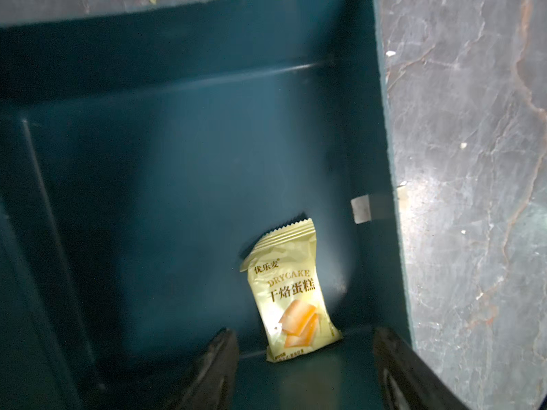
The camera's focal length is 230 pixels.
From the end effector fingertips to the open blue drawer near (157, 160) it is 5.3 inches.
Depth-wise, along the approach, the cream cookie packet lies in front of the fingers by 1.9 inches.
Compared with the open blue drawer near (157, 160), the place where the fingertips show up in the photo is lower.
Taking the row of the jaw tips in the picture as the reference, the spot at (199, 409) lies below it.
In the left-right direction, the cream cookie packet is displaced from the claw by 0.4 inches to the left.
